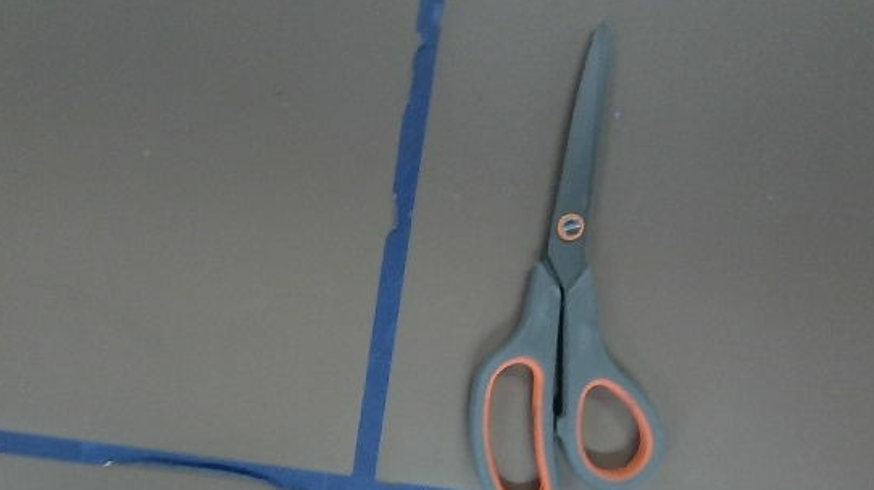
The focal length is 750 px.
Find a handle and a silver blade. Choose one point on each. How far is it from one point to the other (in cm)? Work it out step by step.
Handle: at (529, 350), depth ~ 30.5 cm
Silver blade: at (565, 257), depth ~ 30.0 cm
Offset in the image plane ~ 4.0 cm
Depth offset = 30.5 - 30.0 = 0.5 cm
Straight-line distance = sqrt(offset in the image plane**2 + depth offset**2) = sqrt(4.0**2 + 0.5**2) = 4.0 cm
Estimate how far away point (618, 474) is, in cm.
31.2
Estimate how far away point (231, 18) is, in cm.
29.8
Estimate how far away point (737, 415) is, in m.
0.32
